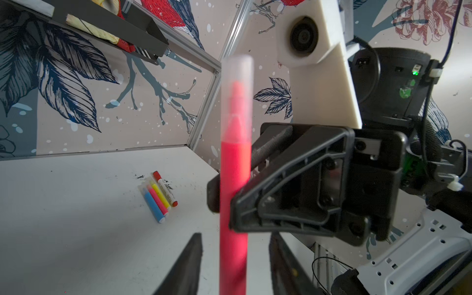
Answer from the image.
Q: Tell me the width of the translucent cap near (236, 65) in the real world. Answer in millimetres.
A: 15 mm.
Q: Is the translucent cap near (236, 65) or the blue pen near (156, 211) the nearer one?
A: The translucent cap.
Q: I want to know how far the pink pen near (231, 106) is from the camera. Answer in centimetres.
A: 7.6 cm.
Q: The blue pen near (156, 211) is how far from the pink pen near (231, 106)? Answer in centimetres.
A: 44.6 cm.
